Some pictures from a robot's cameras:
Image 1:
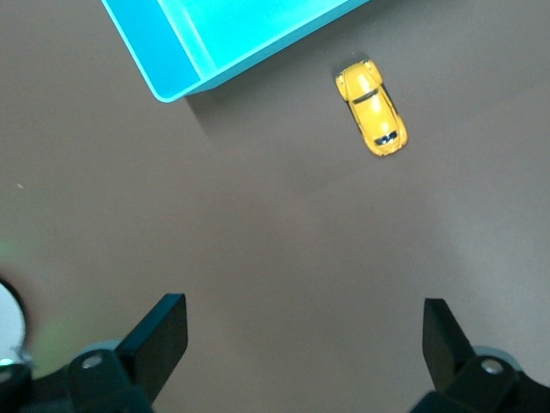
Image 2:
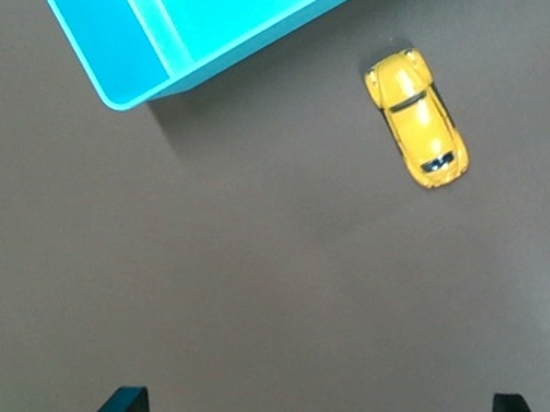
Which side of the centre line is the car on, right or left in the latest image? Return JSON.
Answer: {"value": "right"}
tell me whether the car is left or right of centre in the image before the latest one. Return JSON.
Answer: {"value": "right"}
